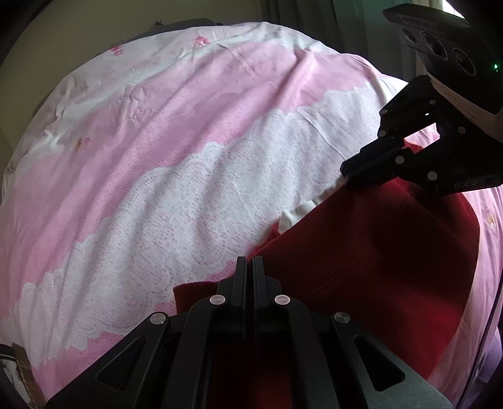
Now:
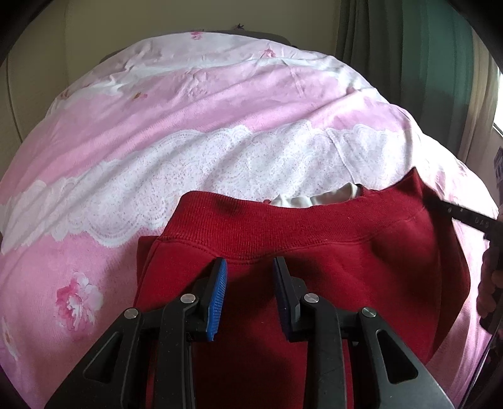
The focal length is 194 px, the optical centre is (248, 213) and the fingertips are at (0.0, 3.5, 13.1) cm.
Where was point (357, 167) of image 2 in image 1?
[345, 144]
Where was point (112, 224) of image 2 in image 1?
[126, 315]
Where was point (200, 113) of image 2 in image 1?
[154, 140]
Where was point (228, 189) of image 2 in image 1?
[226, 226]
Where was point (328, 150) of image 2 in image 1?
[309, 135]
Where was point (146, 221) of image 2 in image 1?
[158, 295]
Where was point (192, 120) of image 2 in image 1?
[150, 153]
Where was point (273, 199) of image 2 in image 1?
[279, 218]
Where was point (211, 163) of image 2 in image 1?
[194, 202]
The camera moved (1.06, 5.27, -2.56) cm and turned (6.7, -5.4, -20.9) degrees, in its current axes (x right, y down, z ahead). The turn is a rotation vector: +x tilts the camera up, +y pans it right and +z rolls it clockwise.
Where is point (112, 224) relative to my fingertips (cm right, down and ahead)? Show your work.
Same point in image 1: (126, 315)
Lens distortion: too large to triangulate
Depth ~ 16.0 cm
Right of the camera ~ -13.8 cm
Down from the camera ~ 1.1 cm
Offset = (right, down, depth) - fingertips = (-13.8, 1.1, 16.0) - (0.0, 3.5, 13.1) = (-13.8, -2.4, 2.9) cm
Between the fingers? no
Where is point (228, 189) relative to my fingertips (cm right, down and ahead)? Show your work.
Same point in image 1: (226, 226)
Lens distortion: small
Without the rotation = (226, 226) rotated by (-6.7, 5.4, 20.9) degrees = (237, 243)
Disparity in y = 243 - 189 = 54 px
Pixels from centre = 243 - 213 = 30 px
Depth = (focal length * move down - pixels from centre * move ahead) / disparity = (194 * 5.27 - 30 * (-2.56)) / 54 = (1022.38 - (-76.8)) / 54 = 1099.18 / 54 = 20.4 cm
Right of the camera = (x - centre x) * depth / focal length = (228 - 248) * 20.4 / 194 = -2.1 cm
Down from the camera = (y - centre y) * depth / focal length = (189 - 213) * 20.4 / 194 = -2.5 cm
Offset = (right, down, depth) - fingertips = (-2.1, -2.5, 20.4) - (0.0, 3.5, 13.1) = (-2.1, -6.0, 7.3) cm
Between the fingers? no
